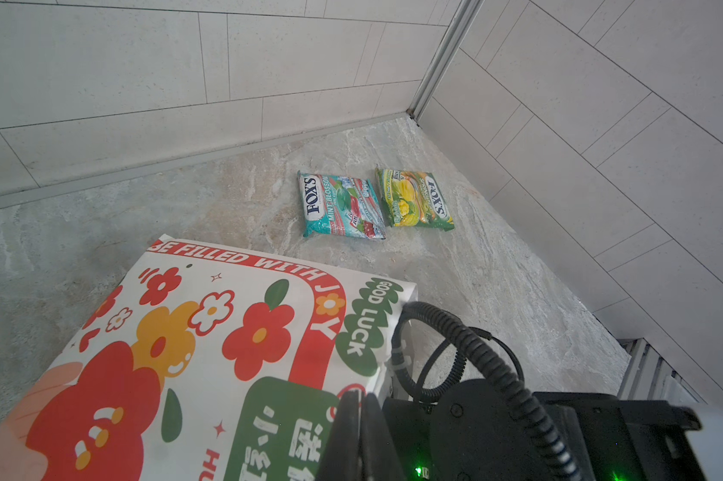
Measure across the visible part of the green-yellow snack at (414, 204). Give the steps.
Physical size ≈ 11.9 cm
Edges: (413, 226), (417, 171)
Size in the image = √((417 - 413)² + (226 - 171)²) = 55 px
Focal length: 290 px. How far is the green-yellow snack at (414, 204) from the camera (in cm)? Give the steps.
Distance from the camera = focal length × physical size / size in the image = 290 × 11.9 / 55 = 62.7 cm
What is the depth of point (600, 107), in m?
0.543
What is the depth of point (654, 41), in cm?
46.9
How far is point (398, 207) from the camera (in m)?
0.559
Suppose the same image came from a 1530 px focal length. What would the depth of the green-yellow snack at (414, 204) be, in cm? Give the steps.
Distance from the camera = focal length × physical size / size in the image = 1530 × 11.9 / 55 = 331.0 cm
